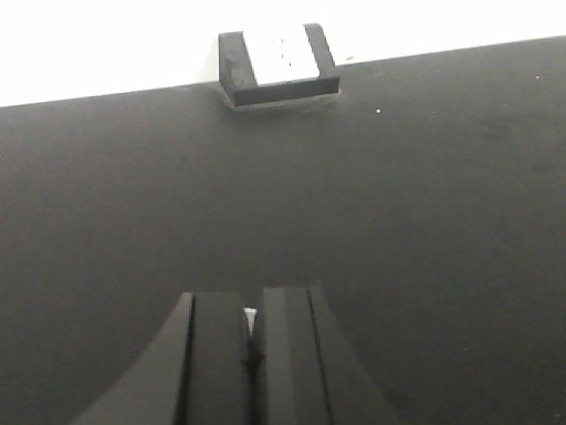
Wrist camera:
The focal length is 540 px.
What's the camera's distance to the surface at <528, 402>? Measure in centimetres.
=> 37.8 cm
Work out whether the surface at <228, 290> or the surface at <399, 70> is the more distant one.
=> the surface at <399, 70>
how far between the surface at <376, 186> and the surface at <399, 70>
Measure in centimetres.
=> 30.8 cm
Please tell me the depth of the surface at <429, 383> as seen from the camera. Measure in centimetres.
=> 38.7 cm
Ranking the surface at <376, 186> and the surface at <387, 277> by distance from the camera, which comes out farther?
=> the surface at <376, 186>
